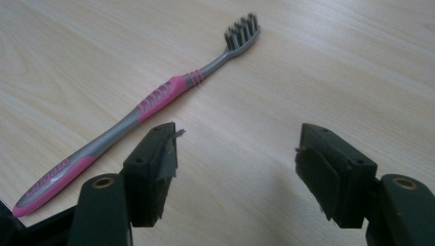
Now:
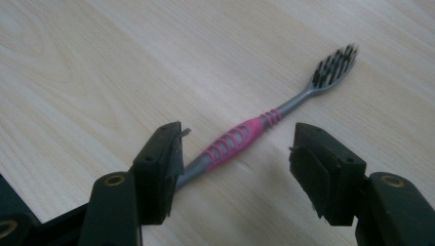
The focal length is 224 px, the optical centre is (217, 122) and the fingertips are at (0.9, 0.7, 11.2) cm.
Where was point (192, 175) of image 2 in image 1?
[125, 127]
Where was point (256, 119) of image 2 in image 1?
[180, 77]
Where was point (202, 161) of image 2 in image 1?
[134, 114]
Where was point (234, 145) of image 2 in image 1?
[160, 97]
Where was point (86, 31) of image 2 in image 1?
[45, 34]
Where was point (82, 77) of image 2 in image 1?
[39, 68]
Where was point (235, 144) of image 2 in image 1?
[161, 96]
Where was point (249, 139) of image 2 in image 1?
[174, 93]
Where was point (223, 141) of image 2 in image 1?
[151, 96]
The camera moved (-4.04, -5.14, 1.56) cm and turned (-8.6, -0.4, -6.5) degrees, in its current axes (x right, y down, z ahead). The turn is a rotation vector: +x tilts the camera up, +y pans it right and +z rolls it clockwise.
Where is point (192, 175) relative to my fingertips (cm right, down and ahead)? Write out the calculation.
Match in image 1: (125, 127)
Lens distortion: small
Corrected for the turn = (125, 127) rotated by (8.6, 0.4, 6.5) degrees = (128, 83)
Shift in y = 83 - 175 = -92 px
Pixels from centre = 83 - 122 = -39 px
Depth = (focal length × move down - pixels from centre × move ahead) / shift = (224 × (-5.14) - (-39) × 1.56) / (-92) = (-1151.36 - (-60.84)) / (-92) = -1090.52 / (-92) = 11.9 cm
Right of the camera = (x - centre x) × depth / focal length = (192 - 217) × 11.9 / 224 = -1.3 cm
Down from the camera = (y - centre y) × depth / focal length = (175 - 122) × 11.9 / 224 = 2.8 cm
From the fingertips = (right, down, depth) - fingertips = (-1.3, 2.8, 11.9) - (0.9, 0.7, 11.2) = (-2.2, 2.1, 0.7) cm
Between the fingers? no
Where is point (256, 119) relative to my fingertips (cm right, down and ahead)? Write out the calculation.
Match in image 1: (180, 77)
Lens distortion: small
Corrected for the turn = (180, 77) rotated by (8.6, 0.4, 6.5) degrees = (188, 37)
Shift in y = 37 - 119 = -82 px
Pixels from centre = 37 - 122 = -85 px
Depth = (focal length × move down - pixels from centre × move ahead) / shift = (224 × (-5.14) - (-85) × 1.56) / (-82) = (-1151.36 - (-132.6)) / (-82) = -1018.76 / (-82) = 12.4 cm
Right of the camera = (x - centre x) × depth / focal length = (256 - 217) × 12.4 / 224 = 2.2 cm
Down from the camera = (y - centre y) × depth / focal length = (119 - 122) × 12.4 / 224 = -0.2 cm
From the fingertips = (right, down, depth) - fingertips = (2.2, -0.2, 12.4) - (0.9, 0.7, 11.2) = (1.3, -0.9, 1.2) cm
Between the fingers? maybe
